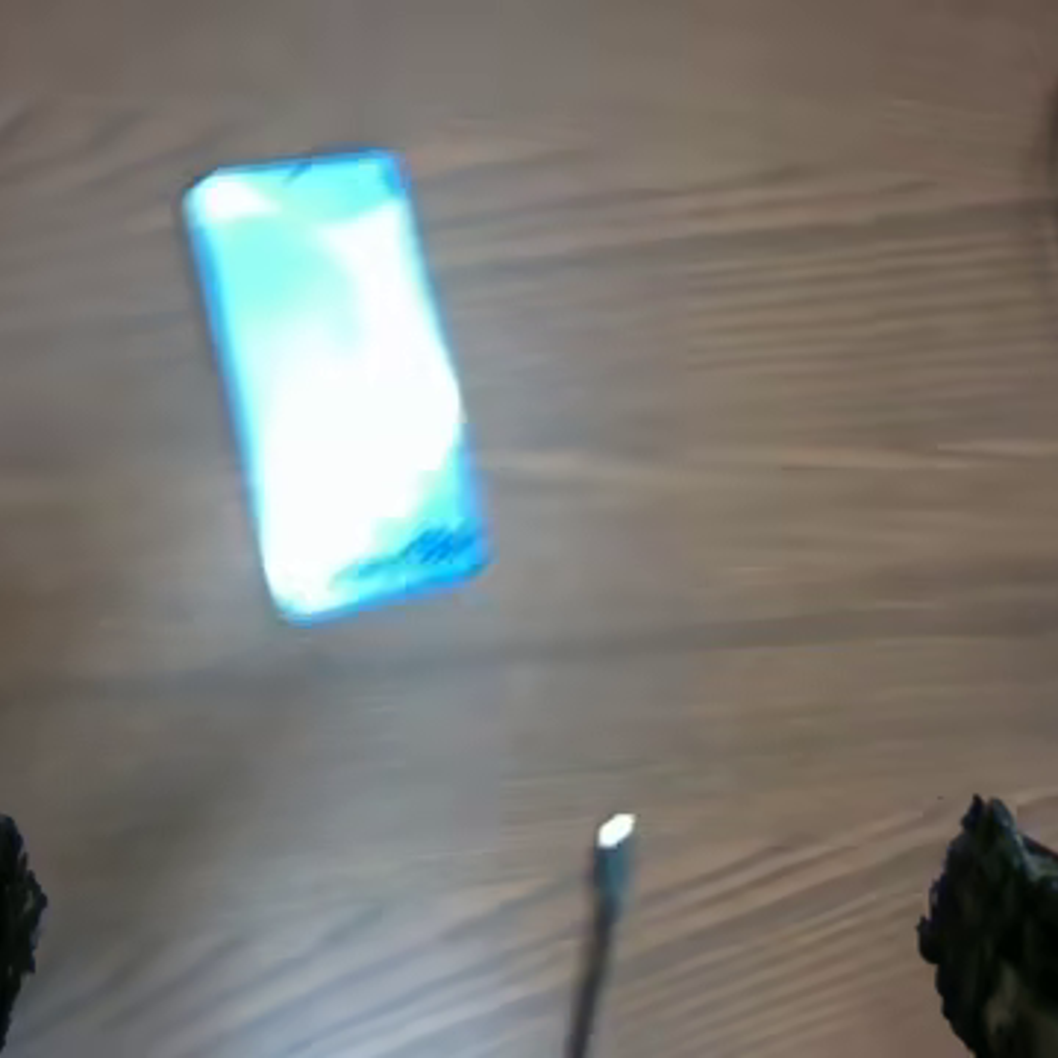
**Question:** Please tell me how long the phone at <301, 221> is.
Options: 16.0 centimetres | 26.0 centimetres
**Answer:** 16.0 centimetres

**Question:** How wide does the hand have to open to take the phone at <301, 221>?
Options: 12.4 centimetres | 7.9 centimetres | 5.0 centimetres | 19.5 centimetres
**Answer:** 7.9 centimetres

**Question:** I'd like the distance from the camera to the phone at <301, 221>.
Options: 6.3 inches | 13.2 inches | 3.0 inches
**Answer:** 13.2 inches

